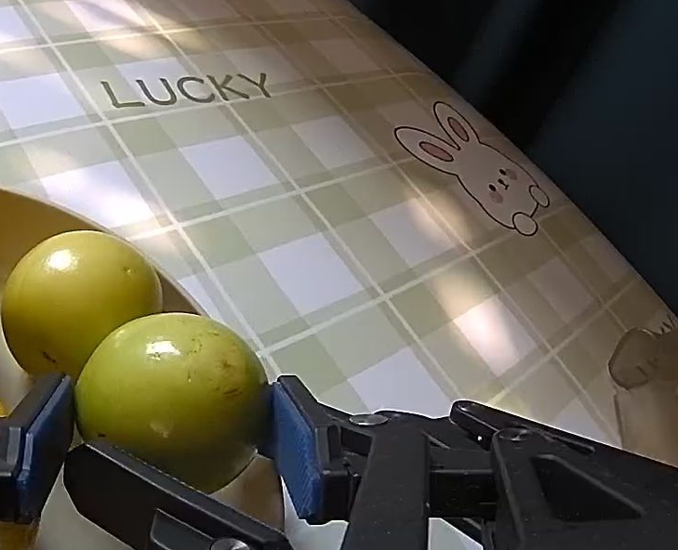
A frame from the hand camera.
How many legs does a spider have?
A spider has eight legs.
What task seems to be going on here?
A robotic gripper seems to be picking up or putting down a round green fruit at a bowl.
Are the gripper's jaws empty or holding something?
Holding something
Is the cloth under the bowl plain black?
No, it has a light green and white checked pattern.
How far away does the surface at (434, 317) sit from the point where this was shot? Roughly is fine.
288 millimeters
What's the depth of the surface at (68, 276) in this frame? Roughly is fine.
167 millimeters
Which has more distance from the camera: the surface at (80, 107) or the green fruit at (172, 399)?
the surface at (80, 107)
Please tell me the depth of the table at (368, 229) as seen from the camera. Roughly is fine.
304 millimeters
